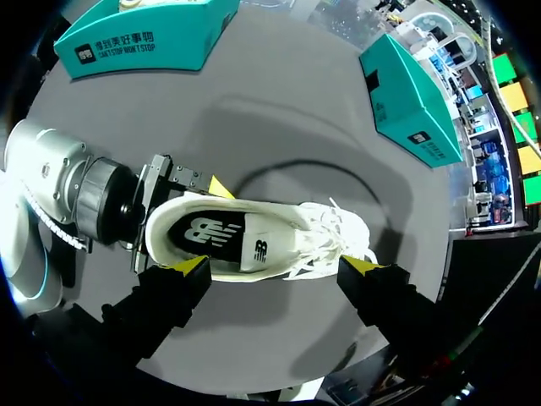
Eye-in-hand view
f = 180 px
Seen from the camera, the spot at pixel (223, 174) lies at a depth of 23.8 centimeters.
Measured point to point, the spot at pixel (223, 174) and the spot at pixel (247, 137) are 6.7 centimeters apart.
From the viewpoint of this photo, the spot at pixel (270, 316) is 23.4 centimeters away.
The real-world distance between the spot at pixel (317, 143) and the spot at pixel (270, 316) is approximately 29.7 centimeters.
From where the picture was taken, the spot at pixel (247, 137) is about 25.4 centimeters away.
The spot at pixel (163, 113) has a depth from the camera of 21.6 centimeters.
